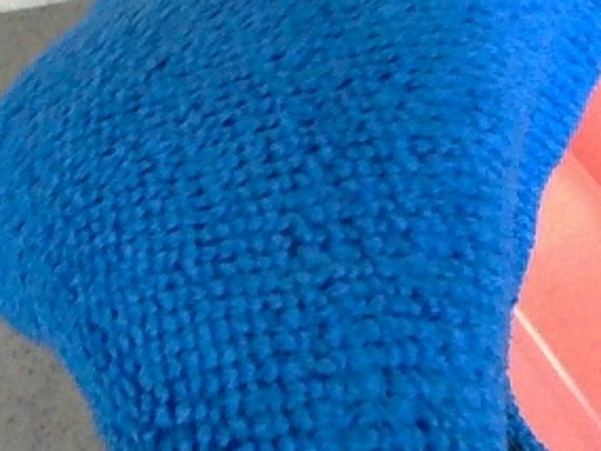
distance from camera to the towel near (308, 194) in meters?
About 0.07 metres.
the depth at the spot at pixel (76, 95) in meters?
Looks like 0.09 metres.
